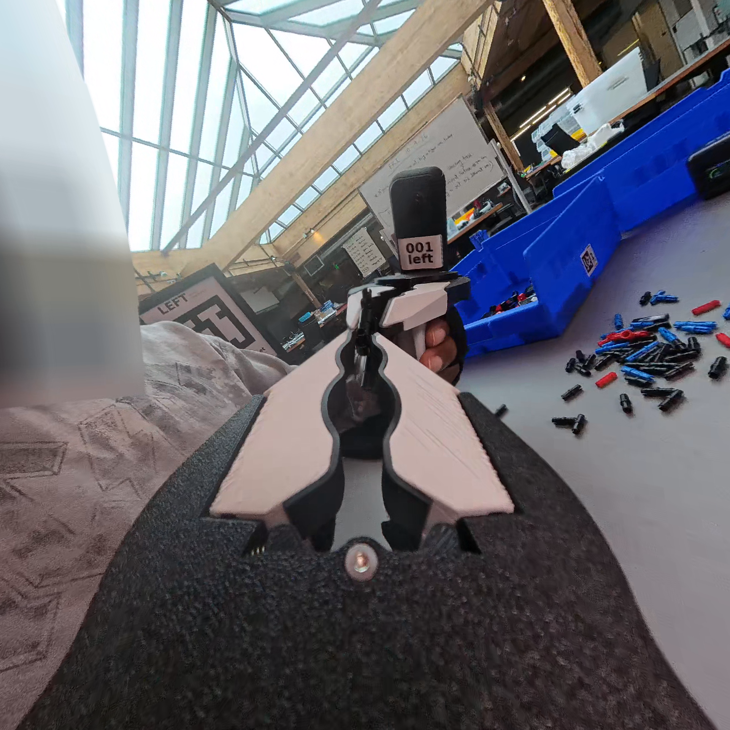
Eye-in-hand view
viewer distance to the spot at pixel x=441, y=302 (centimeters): 19.1
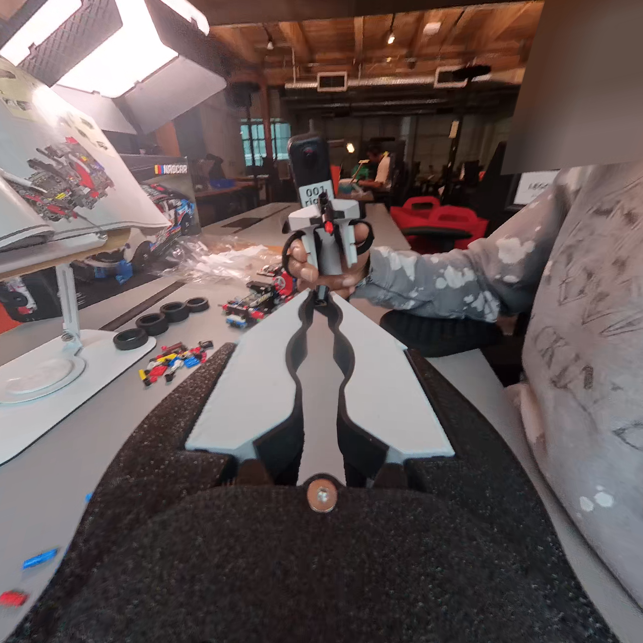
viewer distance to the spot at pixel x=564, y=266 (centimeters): 26.1
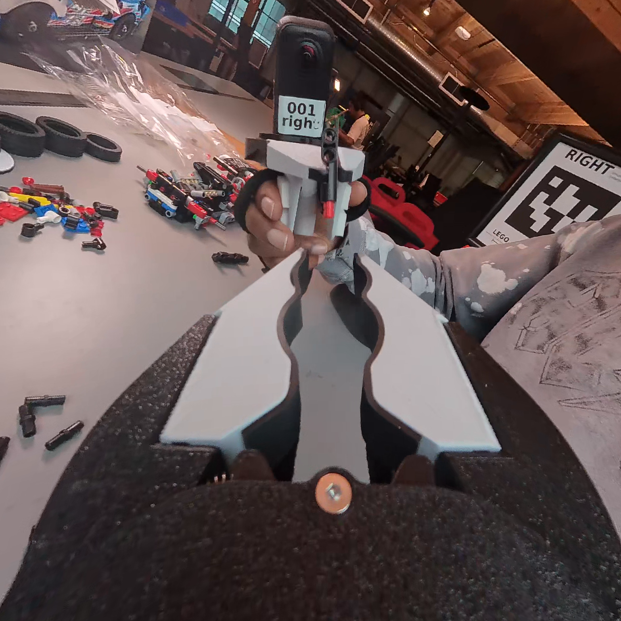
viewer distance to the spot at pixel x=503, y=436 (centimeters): 6.4
